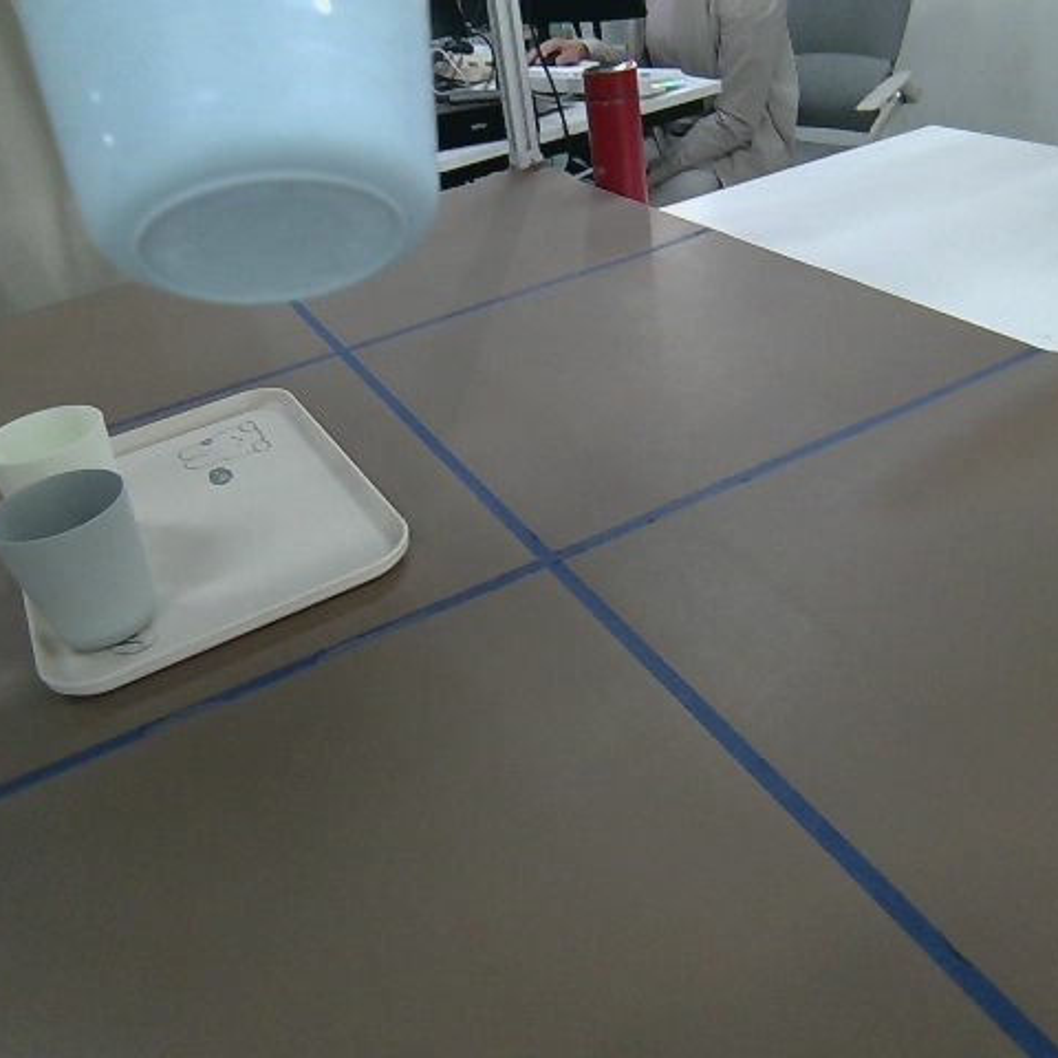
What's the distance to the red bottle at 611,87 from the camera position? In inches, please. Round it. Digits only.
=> 46
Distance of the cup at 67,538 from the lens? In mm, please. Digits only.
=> 531
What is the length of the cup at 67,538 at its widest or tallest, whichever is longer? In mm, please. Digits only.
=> 100
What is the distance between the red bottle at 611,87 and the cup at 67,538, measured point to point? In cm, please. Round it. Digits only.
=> 88
